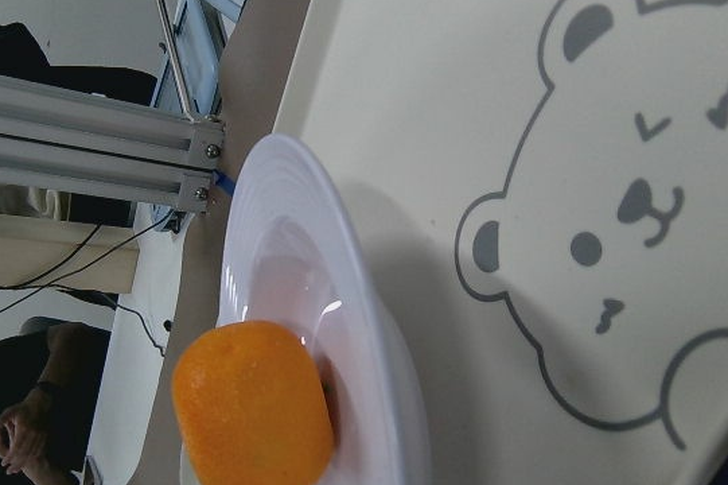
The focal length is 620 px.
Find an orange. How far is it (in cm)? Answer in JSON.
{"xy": [253, 433], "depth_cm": 20.5}
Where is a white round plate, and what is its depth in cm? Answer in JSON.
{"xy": [366, 330], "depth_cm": 14.2}
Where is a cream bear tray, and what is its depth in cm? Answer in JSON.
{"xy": [474, 101], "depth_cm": 21.7}
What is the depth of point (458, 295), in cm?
21.4
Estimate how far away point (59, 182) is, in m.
0.413
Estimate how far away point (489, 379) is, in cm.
19.8
